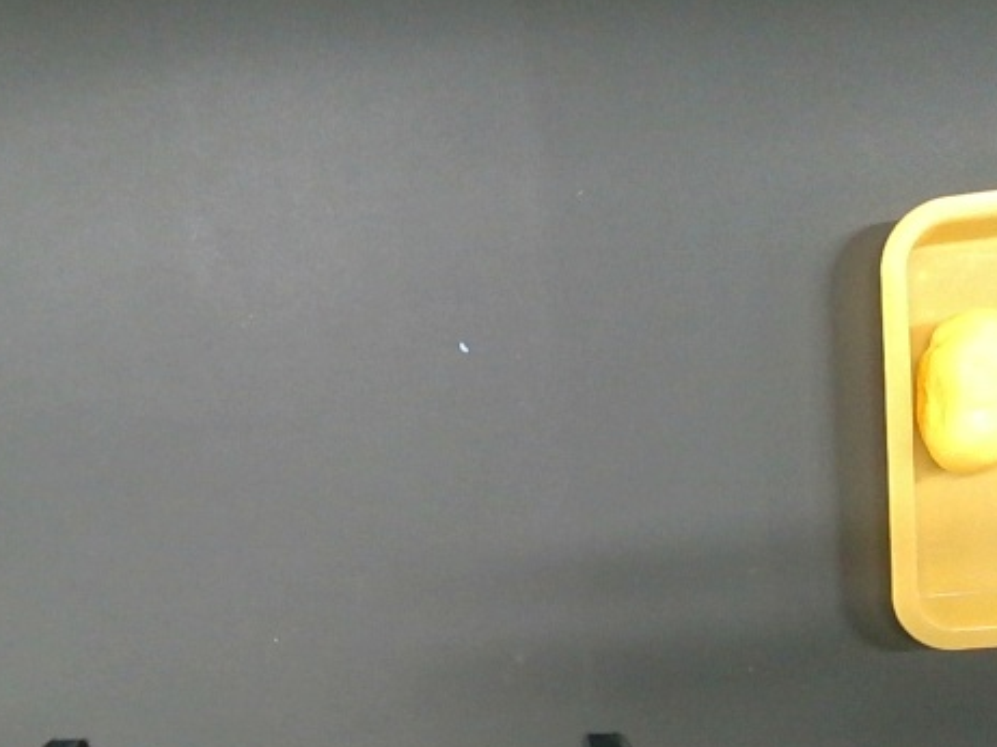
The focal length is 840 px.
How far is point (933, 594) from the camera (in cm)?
51.5
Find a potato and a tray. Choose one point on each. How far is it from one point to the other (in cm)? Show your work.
Potato: at (980, 387), depth ≈ 44.4 cm
Tray: at (905, 575), depth ≈ 49.6 cm
Offset across the image ≈ 10.7 cm
Depth offset = 49.6 − 44.4 = 5.2 cm
Straight-line distance = √(offset across the image² + depth offset²) = √(10.7² + 5.2²) = 11.9 cm
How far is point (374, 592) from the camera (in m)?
0.542
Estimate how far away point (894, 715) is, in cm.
52.9
